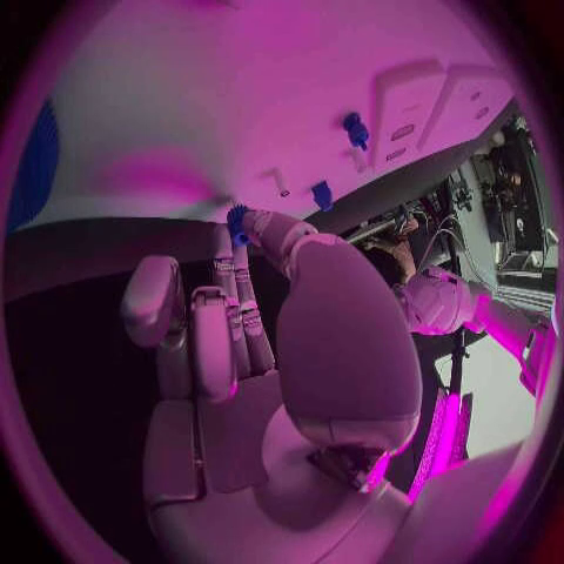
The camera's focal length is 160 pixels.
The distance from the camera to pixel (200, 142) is 3 in.
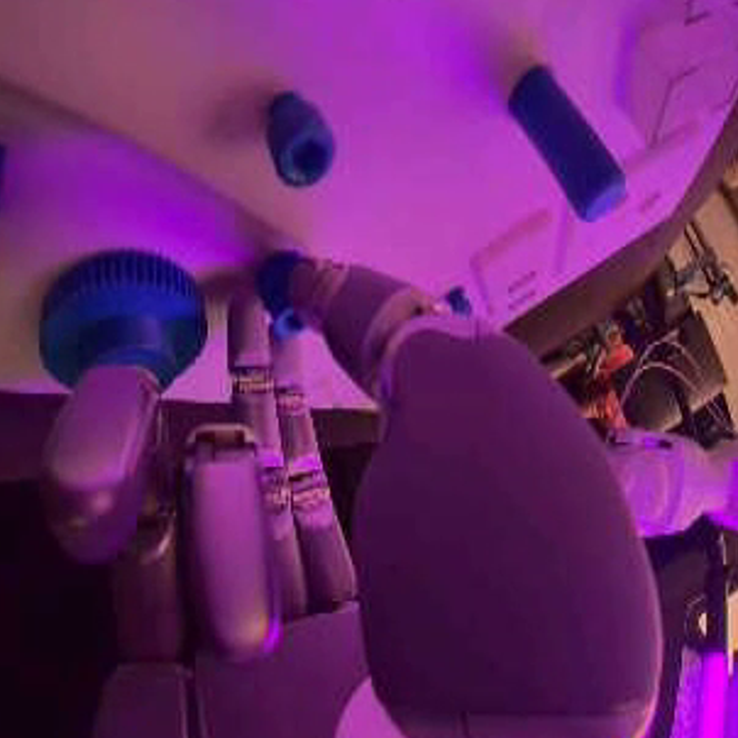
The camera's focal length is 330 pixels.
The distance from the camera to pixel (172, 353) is 4 in.
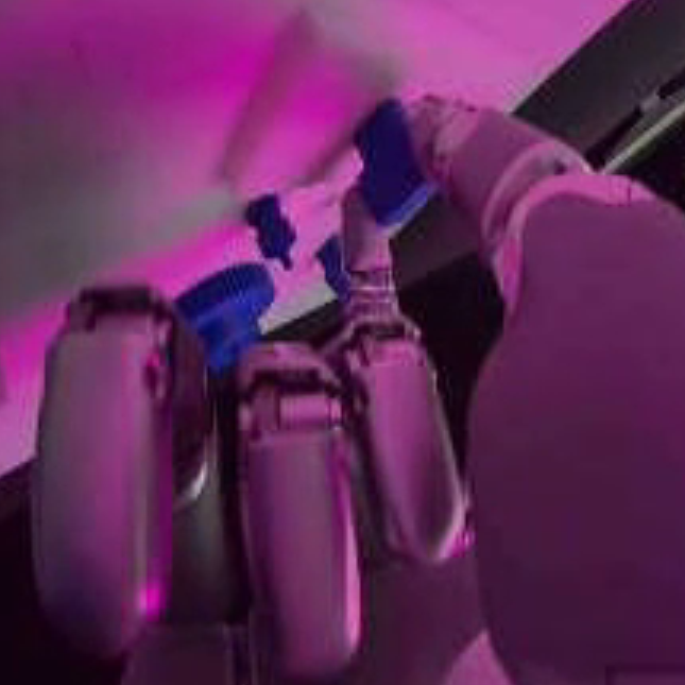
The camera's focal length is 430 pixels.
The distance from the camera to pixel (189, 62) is 3 in.
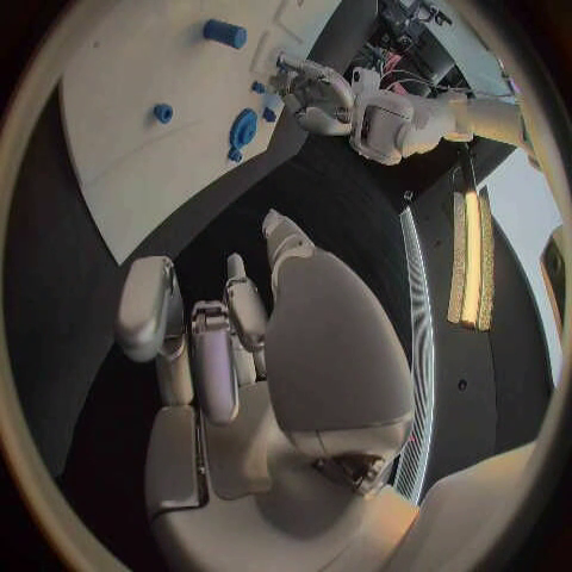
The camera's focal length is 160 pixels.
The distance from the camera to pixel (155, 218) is 7 in.
